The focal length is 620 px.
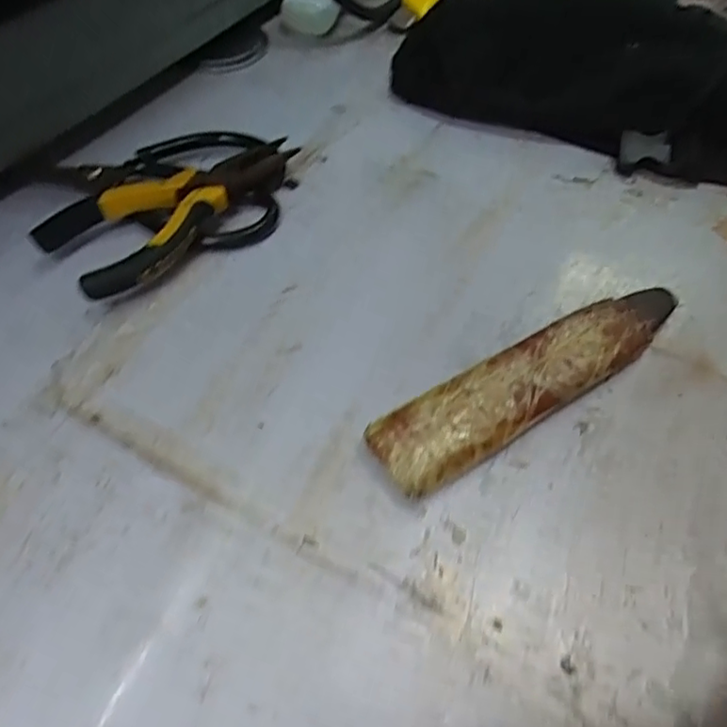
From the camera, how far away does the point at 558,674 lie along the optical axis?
234mm

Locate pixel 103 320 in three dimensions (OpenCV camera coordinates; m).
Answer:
(-0.140, -0.023, 0.332)

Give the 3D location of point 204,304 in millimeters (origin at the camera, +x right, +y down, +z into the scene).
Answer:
(-87, -32, 340)

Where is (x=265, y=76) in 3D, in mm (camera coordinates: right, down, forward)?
(-78, -226, 486)

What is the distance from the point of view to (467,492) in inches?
10.96

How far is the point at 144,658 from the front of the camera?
0.762ft

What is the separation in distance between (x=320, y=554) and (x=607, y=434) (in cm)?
14.8

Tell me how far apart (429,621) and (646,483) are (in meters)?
0.119

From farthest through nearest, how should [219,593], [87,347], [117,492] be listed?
1. [87,347]
2. [117,492]
3. [219,593]

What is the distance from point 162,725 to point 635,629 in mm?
182

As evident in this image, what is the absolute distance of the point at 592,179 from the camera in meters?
0.422

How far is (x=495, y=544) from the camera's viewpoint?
0.860 ft

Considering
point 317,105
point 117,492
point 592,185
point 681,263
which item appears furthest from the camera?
point 317,105

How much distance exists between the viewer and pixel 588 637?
0.790 feet

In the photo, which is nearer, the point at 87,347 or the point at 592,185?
the point at 87,347

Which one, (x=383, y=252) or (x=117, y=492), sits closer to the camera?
(x=117, y=492)

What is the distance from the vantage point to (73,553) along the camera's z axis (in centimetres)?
25.6

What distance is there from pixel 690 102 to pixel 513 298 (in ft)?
0.603

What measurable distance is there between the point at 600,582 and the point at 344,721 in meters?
0.116

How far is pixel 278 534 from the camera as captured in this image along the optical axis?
0.863 feet

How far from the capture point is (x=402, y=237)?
381 millimetres

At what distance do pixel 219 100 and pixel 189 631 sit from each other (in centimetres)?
43.2

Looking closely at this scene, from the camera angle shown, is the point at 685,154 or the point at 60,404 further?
the point at 685,154
